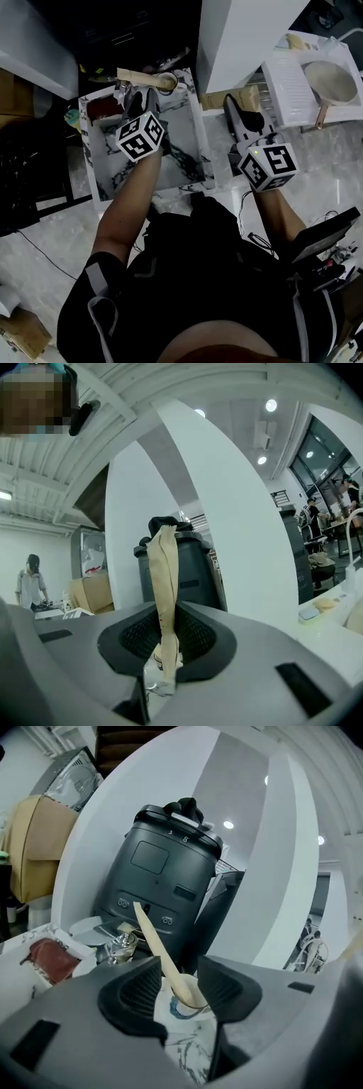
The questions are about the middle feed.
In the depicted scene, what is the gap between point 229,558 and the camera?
0.900 feet

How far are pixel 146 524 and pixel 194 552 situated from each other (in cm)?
91.5

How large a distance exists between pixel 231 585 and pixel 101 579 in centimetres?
91.2

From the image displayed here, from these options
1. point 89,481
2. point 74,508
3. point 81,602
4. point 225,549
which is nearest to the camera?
point 225,549

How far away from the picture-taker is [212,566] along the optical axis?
73.7cm

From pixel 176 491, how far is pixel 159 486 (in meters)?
3.353

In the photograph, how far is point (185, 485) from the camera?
505.8 cm

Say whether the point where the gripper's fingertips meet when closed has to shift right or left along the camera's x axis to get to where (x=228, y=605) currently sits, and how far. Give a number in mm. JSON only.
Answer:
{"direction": "right", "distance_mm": 147}

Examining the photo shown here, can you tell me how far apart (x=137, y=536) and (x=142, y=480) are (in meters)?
1.068

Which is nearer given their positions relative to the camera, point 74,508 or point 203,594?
point 203,594

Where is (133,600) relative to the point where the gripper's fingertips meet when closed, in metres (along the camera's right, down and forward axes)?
(-0.400, 0.433, 0.706)

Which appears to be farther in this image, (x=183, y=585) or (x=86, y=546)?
(x=86, y=546)

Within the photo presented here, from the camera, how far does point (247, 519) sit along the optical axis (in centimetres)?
26.7

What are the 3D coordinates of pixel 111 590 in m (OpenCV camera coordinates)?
(-0.570, 0.385, 0.730)

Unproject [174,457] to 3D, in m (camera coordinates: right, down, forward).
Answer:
(-0.200, -3.478, 3.611)

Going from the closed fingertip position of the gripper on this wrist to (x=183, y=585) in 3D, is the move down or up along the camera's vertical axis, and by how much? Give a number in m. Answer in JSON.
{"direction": "down", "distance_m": 0.200}

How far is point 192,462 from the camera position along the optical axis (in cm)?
34.8

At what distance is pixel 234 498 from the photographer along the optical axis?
0.934ft

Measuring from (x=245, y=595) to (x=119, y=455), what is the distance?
6.328ft

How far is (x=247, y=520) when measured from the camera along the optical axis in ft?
0.876

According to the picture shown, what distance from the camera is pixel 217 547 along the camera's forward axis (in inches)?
11.38

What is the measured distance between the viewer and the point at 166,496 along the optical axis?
2.512 metres

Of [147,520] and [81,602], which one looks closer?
[81,602]

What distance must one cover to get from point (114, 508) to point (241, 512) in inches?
40.95

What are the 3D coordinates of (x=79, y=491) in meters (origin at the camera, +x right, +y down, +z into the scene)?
(-1.679, -0.912, 1.234)

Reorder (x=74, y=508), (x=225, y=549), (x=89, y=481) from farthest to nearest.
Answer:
(x=74, y=508)
(x=89, y=481)
(x=225, y=549)

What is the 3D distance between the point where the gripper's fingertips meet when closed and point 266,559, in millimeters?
273
